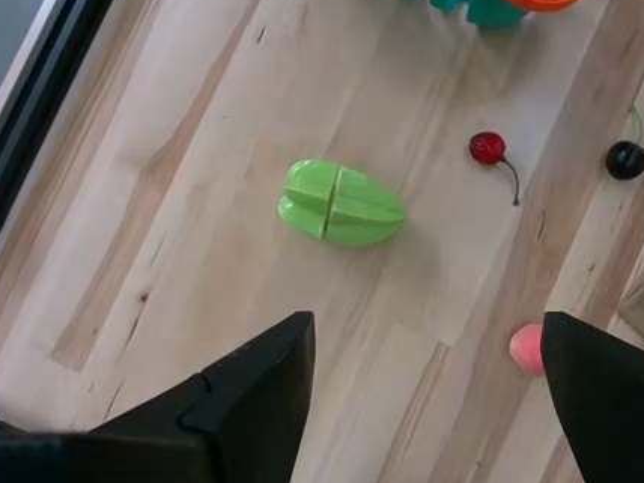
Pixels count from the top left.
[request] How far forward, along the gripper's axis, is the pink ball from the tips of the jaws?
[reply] 17 cm.
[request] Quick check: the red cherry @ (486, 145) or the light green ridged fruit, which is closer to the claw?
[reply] The light green ridged fruit.
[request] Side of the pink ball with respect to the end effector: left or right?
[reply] Right.
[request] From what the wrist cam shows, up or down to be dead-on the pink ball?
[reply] Down.
